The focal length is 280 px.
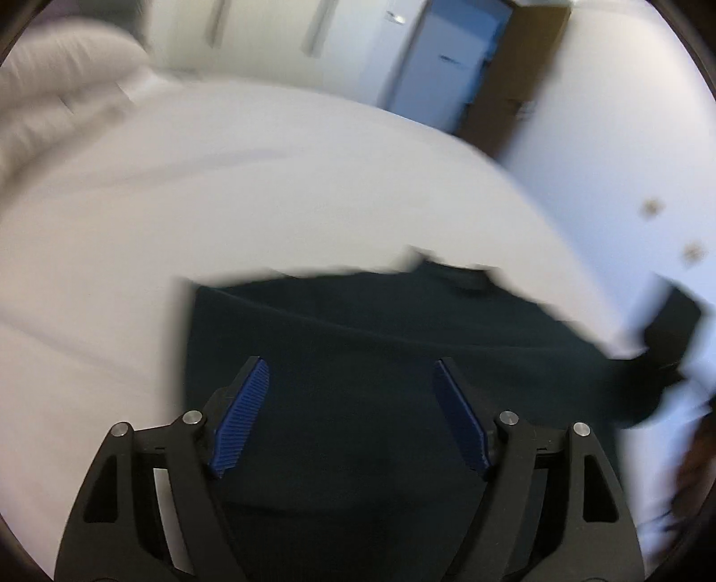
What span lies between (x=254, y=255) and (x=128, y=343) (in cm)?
13.8

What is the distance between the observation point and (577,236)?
4.126 feet

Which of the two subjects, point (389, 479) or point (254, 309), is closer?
point (389, 479)

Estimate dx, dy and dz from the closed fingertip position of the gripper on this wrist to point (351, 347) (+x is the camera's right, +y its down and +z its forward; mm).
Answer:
(-1, 7, 70)

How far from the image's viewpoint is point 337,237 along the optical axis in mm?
303

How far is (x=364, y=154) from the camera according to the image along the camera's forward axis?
0.54 meters

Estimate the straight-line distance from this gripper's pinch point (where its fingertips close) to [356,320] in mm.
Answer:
89

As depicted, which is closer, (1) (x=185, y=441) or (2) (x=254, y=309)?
(1) (x=185, y=441)

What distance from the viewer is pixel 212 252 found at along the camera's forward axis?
23.1 centimetres

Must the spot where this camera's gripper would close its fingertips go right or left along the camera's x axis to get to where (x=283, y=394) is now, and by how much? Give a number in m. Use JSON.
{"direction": "left", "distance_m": 0.042}

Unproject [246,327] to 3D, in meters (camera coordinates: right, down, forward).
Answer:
(-0.074, 0.026, 0.184)

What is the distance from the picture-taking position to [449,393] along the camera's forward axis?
0.09m

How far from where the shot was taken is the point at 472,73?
2488mm

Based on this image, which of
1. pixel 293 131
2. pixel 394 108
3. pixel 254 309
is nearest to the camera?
pixel 254 309

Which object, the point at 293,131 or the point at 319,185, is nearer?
the point at 319,185

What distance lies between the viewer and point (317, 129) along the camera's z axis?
583 mm

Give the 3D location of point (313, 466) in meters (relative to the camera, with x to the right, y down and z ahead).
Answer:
(-0.022, 0.100, 0.134)

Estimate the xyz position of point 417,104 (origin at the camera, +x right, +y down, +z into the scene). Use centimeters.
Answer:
(77.9, -222.7, 274.5)

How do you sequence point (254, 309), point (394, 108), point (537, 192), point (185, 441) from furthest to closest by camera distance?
1. point (394, 108)
2. point (537, 192)
3. point (254, 309)
4. point (185, 441)

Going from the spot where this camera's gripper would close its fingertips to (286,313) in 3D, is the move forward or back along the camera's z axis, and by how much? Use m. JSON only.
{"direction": "forward", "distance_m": 0.072}

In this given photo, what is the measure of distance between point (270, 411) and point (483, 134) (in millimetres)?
2759

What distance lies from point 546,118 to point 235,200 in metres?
2.37

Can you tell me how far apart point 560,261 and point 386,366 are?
60.5 cm

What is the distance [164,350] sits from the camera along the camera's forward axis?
0.518 feet

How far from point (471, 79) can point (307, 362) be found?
393.7 centimetres

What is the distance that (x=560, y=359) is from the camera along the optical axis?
0.888 feet

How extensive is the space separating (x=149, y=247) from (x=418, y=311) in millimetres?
260
